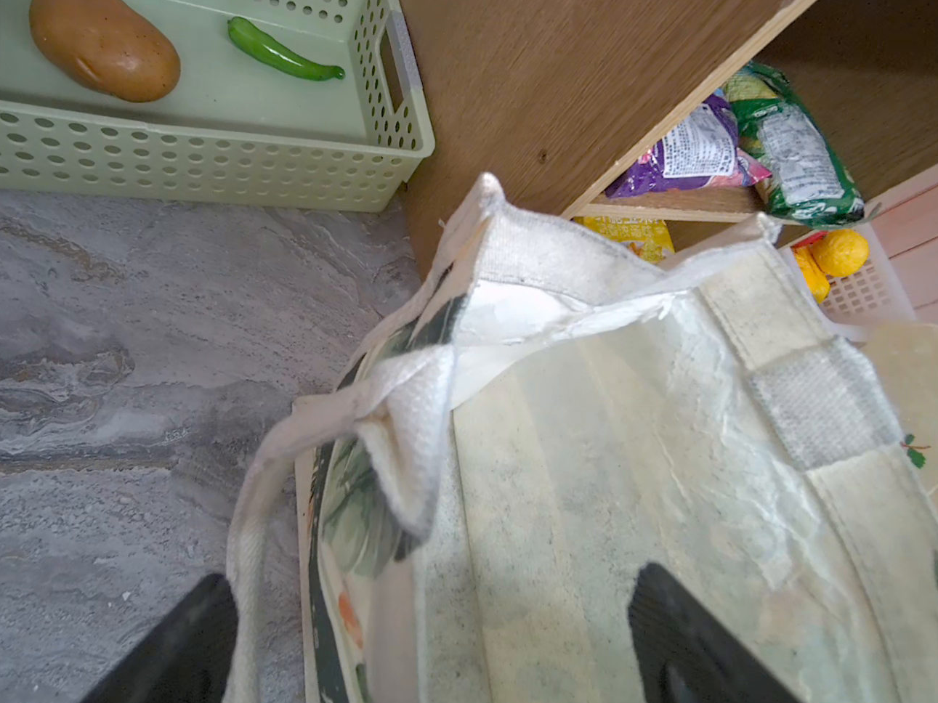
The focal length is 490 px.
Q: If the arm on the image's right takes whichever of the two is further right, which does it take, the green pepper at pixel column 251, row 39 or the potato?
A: The green pepper.
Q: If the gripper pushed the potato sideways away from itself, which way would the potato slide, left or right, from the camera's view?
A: Left.
